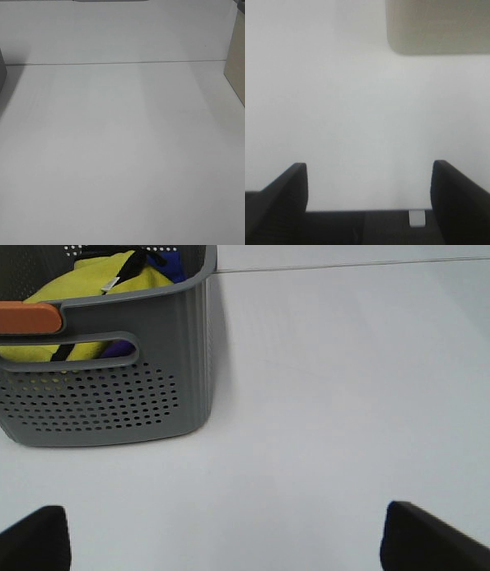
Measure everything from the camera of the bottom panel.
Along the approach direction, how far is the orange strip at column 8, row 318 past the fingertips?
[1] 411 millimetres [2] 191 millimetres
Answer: [2]
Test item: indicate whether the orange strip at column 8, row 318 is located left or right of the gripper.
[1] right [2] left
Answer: [2]
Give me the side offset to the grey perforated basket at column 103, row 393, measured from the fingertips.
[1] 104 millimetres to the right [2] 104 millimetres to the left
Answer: [2]
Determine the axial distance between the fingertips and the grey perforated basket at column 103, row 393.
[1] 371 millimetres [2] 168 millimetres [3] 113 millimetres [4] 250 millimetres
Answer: [4]
